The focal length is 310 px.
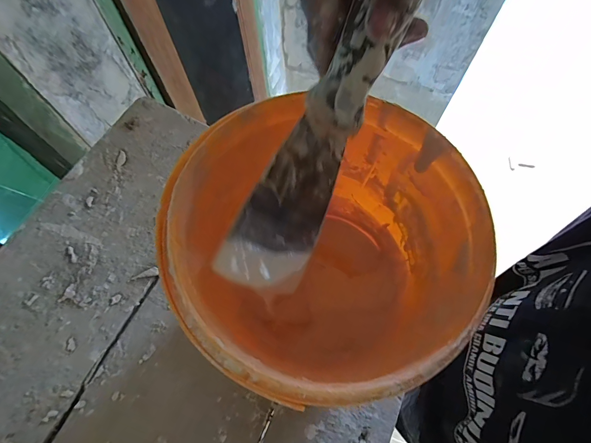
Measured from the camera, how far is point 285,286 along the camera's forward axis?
17.4 cm

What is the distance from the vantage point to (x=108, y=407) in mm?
260

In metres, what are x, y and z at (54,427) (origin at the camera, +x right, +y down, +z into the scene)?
(-0.193, 0.166, 0.252)

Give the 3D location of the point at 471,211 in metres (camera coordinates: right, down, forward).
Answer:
(0.097, -0.005, 0.166)

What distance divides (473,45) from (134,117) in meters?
0.97

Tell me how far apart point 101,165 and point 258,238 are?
0.27 m

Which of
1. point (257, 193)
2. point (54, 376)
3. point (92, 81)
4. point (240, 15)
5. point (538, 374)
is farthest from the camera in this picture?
point (240, 15)

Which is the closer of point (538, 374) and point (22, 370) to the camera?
point (538, 374)

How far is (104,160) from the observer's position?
1.146 ft

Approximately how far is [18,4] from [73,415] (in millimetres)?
452

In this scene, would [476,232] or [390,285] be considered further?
[390,285]

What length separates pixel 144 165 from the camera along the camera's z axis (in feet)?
1.15

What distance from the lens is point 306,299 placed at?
0.29 meters

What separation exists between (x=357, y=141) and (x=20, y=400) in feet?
1.12

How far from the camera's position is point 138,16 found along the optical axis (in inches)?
21.28

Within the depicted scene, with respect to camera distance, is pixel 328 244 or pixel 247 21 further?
pixel 247 21

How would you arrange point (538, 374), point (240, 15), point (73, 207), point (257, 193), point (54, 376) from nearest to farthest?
point (257, 193)
point (538, 374)
point (54, 376)
point (73, 207)
point (240, 15)

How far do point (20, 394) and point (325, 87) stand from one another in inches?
13.28

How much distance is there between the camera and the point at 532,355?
0.25 meters

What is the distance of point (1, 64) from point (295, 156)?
0.44 metres

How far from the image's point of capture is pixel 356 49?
0.15 m

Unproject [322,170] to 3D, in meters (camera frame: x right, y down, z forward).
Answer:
(0.015, -0.027, 0.167)

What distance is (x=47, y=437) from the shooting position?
0.25 meters
